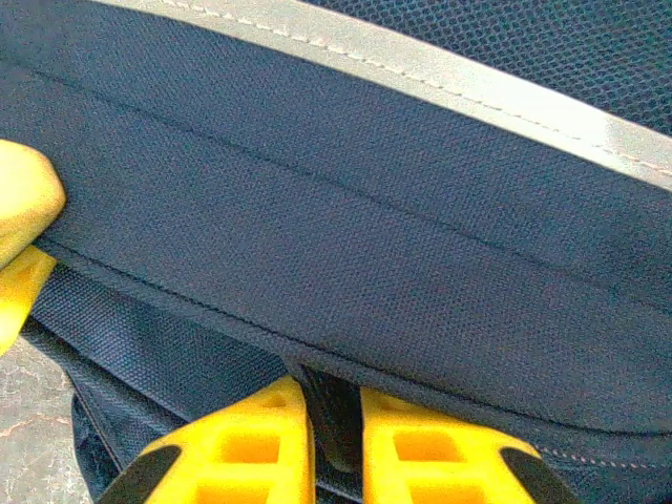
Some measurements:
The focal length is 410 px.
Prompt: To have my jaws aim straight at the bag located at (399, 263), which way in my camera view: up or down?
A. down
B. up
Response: B

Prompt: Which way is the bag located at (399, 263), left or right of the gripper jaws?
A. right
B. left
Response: A

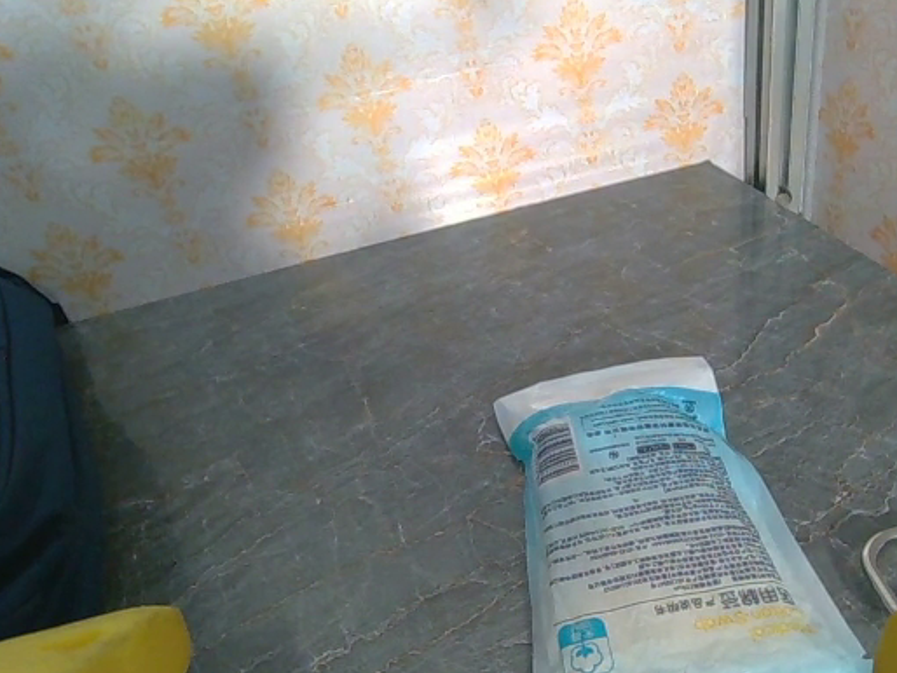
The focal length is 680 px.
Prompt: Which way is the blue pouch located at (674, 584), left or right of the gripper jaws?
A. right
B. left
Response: A

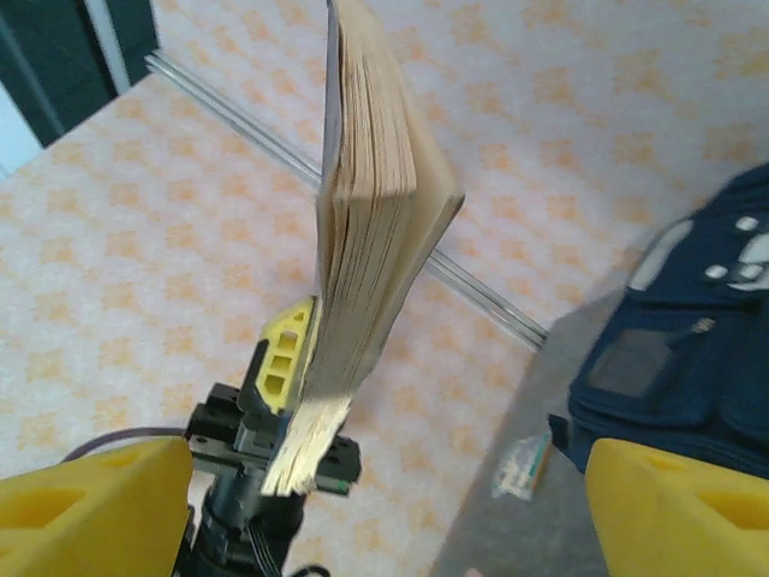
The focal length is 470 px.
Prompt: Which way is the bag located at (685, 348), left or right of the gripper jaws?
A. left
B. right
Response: B

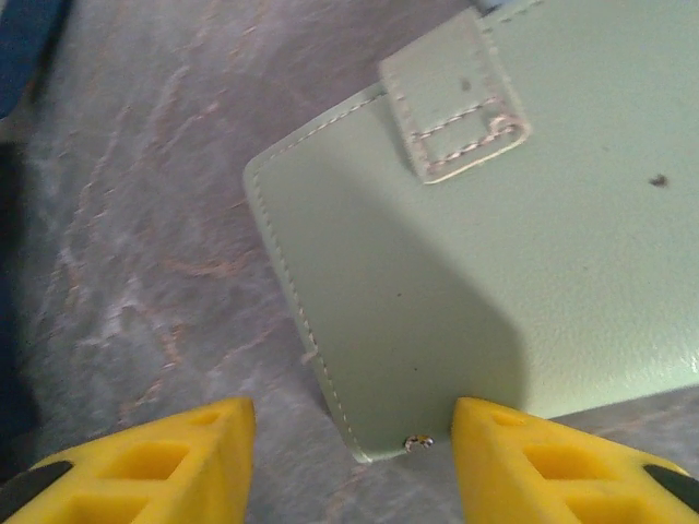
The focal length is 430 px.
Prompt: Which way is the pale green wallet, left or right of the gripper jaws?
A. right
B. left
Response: A

